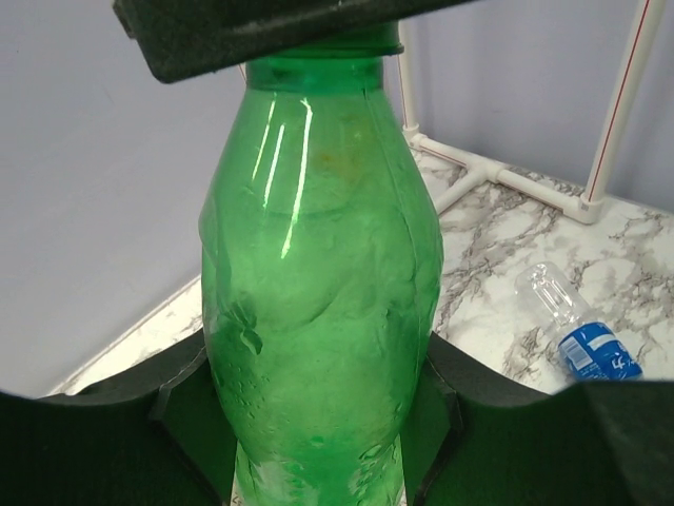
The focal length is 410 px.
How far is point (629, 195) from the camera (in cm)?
71.3
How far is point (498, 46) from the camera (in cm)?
70.3
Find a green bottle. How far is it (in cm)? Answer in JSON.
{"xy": [319, 229], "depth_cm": 7.1}
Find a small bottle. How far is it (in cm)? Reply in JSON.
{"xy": [593, 353], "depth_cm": 45.7}
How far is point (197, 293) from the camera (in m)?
0.721
